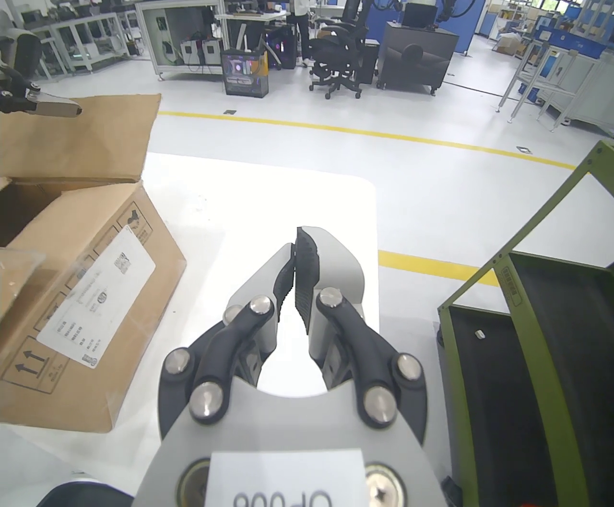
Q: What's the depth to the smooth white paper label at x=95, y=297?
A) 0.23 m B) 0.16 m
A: A
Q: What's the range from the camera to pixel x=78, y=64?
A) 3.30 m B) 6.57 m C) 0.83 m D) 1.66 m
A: A
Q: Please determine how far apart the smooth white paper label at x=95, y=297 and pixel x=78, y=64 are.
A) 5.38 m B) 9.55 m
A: A
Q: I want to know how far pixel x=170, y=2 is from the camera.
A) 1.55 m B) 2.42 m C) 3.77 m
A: B
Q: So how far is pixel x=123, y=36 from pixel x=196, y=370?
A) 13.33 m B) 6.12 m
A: B
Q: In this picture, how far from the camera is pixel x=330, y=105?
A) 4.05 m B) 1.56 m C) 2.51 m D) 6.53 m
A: C
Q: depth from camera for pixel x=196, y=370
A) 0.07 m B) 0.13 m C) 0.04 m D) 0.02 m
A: A
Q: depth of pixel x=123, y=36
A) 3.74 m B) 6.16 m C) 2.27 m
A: A
